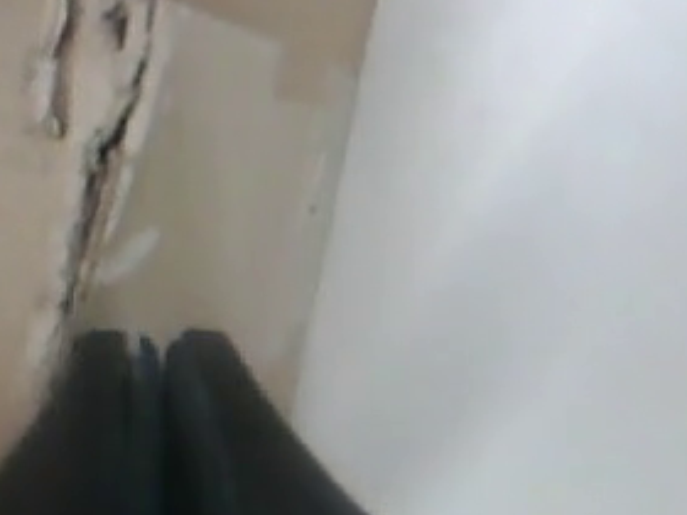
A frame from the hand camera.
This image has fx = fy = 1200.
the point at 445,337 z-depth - 0.297 m.
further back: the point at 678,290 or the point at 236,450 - The point at 678,290.
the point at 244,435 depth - 0.095 m.
